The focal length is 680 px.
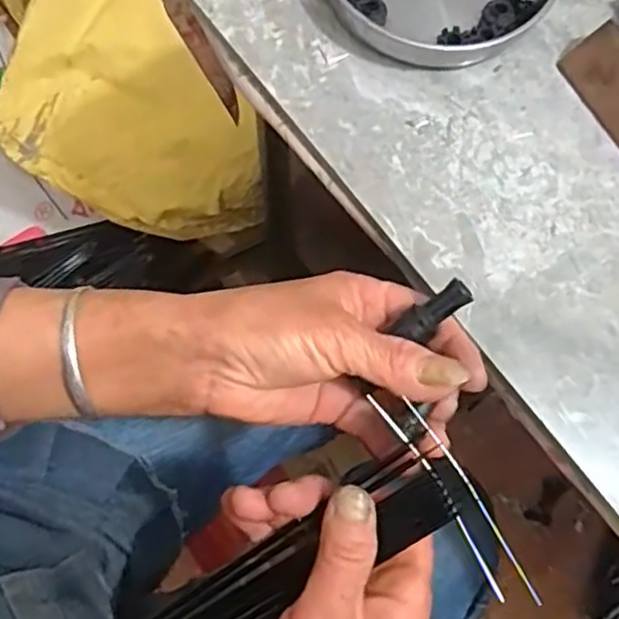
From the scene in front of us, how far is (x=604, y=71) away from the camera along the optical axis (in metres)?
0.376

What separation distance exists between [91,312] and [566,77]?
0.295 metres

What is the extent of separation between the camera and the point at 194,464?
0.529 meters

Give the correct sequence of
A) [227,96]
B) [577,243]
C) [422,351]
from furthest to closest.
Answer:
[227,96]
[577,243]
[422,351]

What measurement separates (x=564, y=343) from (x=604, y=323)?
25 mm

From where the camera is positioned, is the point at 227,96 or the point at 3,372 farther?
the point at 227,96

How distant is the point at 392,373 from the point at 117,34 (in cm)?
74.5

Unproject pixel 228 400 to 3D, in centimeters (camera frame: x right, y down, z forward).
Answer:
(-3.5, 3.9, 30.2)

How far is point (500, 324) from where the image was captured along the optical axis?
0.352 metres

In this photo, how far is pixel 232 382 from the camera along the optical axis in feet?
0.971

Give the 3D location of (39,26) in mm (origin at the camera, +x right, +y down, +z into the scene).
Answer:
(-356, -376, 891)

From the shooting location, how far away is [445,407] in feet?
1.002

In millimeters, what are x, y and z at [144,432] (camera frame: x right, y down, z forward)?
(-124, 92, 523)

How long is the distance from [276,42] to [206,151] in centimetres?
47.9

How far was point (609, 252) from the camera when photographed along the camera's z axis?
14.35 inches

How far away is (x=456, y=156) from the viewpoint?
0.377 metres

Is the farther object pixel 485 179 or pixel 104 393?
pixel 485 179

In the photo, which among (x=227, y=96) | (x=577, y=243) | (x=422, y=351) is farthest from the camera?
(x=227, y=96)

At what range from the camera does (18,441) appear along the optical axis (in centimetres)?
48.4

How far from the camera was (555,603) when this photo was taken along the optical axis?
1076 millimetres

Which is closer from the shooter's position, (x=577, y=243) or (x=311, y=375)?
(x=311, y=375)

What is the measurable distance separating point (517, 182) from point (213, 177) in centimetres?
54.7

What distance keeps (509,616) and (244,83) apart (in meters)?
0.962
